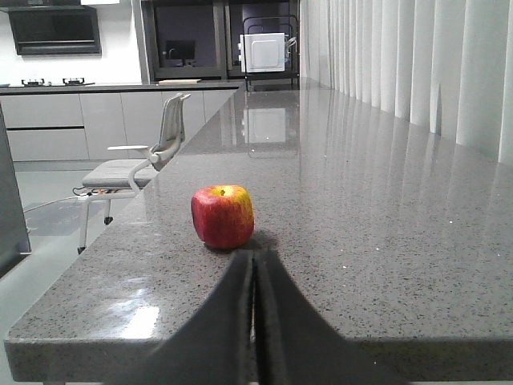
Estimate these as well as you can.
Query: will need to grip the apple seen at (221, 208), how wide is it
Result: 0.067 m.
